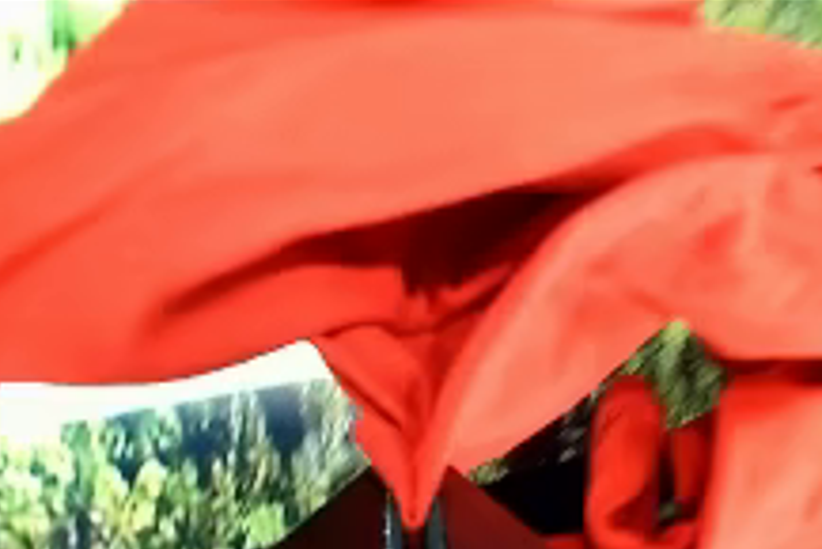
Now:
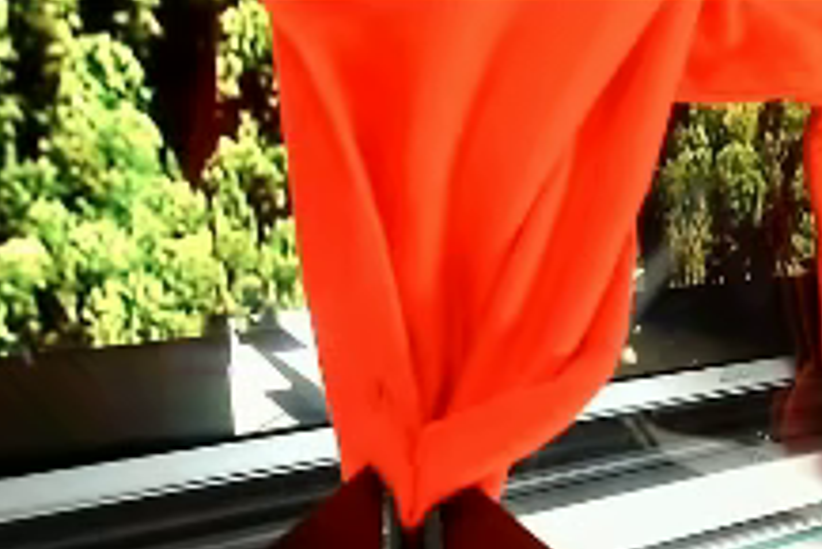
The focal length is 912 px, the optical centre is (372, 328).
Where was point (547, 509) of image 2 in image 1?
out of view
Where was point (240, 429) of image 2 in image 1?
out of view
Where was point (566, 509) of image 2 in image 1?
out of view
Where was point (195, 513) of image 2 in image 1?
out of view
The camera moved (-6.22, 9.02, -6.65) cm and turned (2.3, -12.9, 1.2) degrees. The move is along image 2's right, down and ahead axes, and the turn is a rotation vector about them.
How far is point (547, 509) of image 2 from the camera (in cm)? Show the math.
Same point in image 1: out of view, so can't triangulate
Estimated depth ≈ 31.8 cm
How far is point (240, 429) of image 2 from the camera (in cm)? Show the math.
Same point in image 1: out of view, so can't triangulate
Estimated depth ≈ 26.1 cm
